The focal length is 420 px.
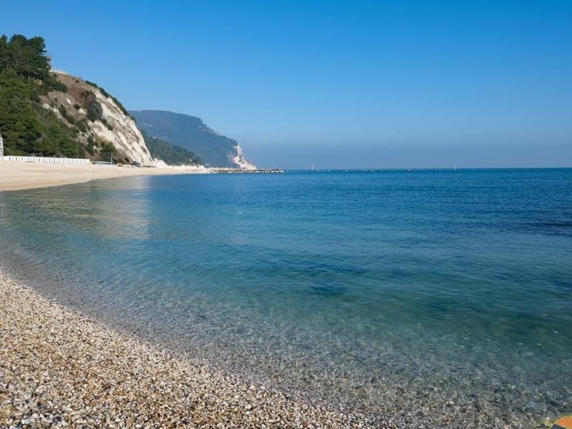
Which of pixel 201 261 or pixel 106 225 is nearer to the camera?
pixel 201 261

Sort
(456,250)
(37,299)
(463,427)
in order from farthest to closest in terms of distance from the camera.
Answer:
(456,250), (37,299), (463,427)

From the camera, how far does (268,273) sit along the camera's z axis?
15.1 metres

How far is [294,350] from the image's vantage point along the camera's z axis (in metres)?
8.89

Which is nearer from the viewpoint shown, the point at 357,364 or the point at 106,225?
the point at 357,364

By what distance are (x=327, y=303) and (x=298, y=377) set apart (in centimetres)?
440

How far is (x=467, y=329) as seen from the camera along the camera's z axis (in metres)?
10.1

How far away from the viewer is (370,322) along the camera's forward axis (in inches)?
416

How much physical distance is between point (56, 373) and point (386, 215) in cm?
3077

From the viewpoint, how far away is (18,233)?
20.7 m

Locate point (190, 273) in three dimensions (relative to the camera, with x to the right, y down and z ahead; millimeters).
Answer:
(-3411, 2109, 14972)

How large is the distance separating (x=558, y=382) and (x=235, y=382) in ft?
19.2

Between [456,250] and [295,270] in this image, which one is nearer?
[295,270]

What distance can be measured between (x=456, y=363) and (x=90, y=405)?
6692mm

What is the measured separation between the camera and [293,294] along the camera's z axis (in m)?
12.8

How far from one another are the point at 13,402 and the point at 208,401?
261 cm

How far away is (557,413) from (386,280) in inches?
304

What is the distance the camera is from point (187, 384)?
6.95m

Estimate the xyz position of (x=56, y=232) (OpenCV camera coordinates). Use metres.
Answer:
(-12.11, 0.95, 21.88)

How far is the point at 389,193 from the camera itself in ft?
217

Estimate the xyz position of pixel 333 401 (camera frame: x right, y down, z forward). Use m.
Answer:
(0.77, 3.04, 6.86)

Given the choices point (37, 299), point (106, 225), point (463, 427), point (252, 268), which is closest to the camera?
point (463, 427)

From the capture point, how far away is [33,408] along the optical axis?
5.45 metres
